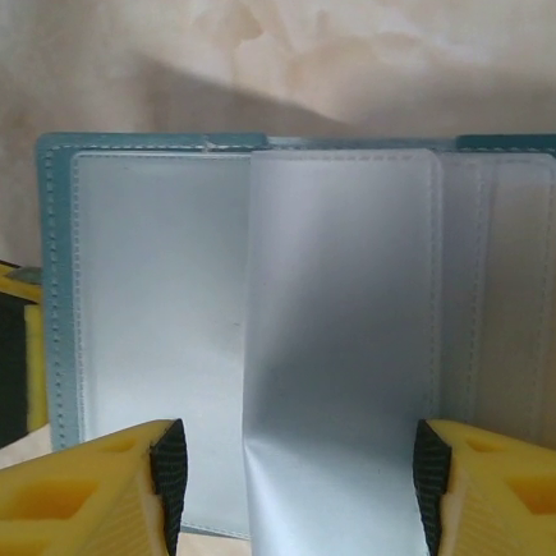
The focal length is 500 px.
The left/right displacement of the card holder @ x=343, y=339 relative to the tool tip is 8 mm to the right.
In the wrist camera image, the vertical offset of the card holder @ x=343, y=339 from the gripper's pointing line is 16 mm up.
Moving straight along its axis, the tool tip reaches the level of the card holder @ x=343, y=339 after 11 mm.
